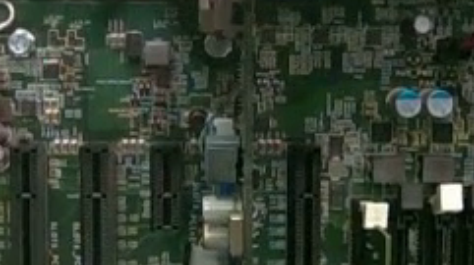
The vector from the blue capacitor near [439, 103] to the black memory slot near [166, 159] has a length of 8.3 cm.
